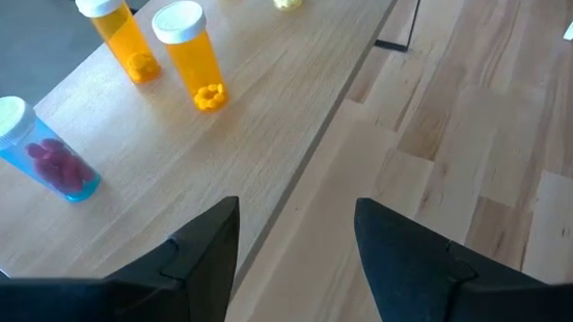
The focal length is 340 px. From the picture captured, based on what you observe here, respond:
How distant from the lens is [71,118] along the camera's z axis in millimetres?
221

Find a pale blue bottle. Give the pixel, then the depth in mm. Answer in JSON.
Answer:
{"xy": [31, 152], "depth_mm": 148}

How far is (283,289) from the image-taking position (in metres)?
0.289

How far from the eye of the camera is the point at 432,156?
0.339 meters

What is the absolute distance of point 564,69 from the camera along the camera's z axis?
0.377 meters

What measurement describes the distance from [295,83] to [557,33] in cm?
38.3

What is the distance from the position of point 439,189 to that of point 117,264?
0.277 m

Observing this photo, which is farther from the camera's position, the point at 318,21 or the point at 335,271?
the point at 335,271

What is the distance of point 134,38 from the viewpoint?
0.684 feet

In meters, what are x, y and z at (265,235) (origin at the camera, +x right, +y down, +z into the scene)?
(-0.011, 0.037, 0.169)

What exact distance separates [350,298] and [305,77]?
7.19 inches

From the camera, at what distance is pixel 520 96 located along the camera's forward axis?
365 millimetres

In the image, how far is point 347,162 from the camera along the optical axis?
1.138 ft

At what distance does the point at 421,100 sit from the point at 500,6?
19.9 centimetres

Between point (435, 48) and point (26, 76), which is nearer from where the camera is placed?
point (435, 48)

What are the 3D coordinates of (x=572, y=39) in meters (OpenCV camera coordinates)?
(0.330, -0.140, 0.396)

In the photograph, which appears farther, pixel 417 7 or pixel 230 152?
pixel 417 7

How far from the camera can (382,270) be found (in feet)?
0.289
